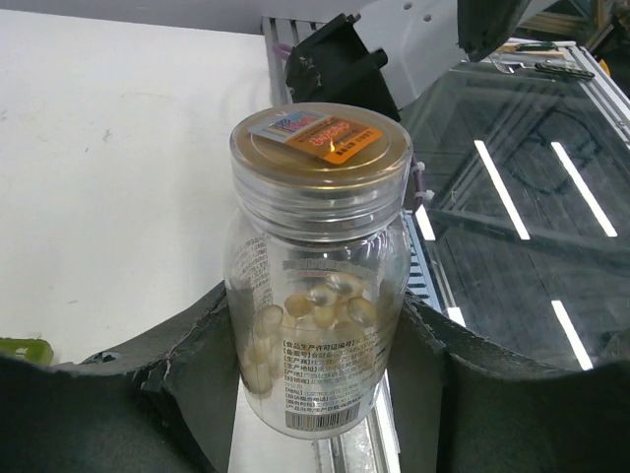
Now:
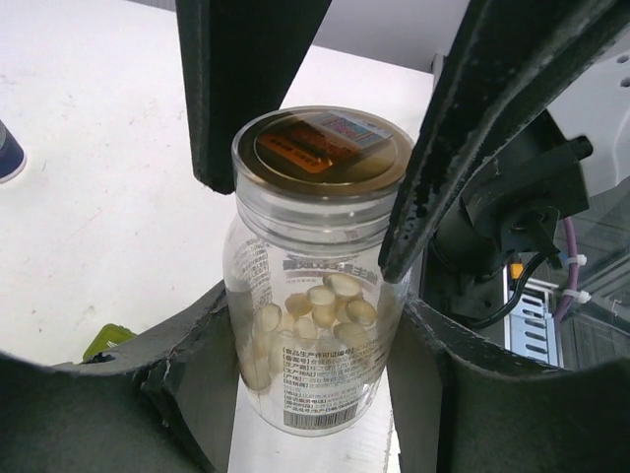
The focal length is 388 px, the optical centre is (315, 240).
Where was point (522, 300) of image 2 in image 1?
hidden
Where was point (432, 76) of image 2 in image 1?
[263, 36]
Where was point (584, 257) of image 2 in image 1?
[422, 163]
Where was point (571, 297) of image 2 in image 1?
[421, 197]
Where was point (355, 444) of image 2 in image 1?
hidden
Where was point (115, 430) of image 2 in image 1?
on the gripper
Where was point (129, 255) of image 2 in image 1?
out of view
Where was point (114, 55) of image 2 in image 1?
out of view
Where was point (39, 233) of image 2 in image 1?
out of view
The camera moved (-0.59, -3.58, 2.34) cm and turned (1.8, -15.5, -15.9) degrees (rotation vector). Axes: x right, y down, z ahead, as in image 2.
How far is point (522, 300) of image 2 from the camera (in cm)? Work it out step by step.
In image 1: hidden, so can't triangulate
Depth ≈ 33.4 cm
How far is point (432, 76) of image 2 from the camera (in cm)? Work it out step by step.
In image 1: (263, 36)
Lens distortion: small
Corrected for the turn = (263, 36) rotated by (-1.8, 15.5, 15.9) degrees = (424, 56)
Disparity in y = 56 - 76 = -20 px
Pixels from centre = 56 - 240 = -184 px
Depth = (focal length × move down - pixels from centre × move ahead) / disparity = (388 × (-3.58) - (-184) × 2.34) / (-20) = (-1389.04 - (-430.56)) / (-20) = -958.48 / (-20) = 47.9 cm
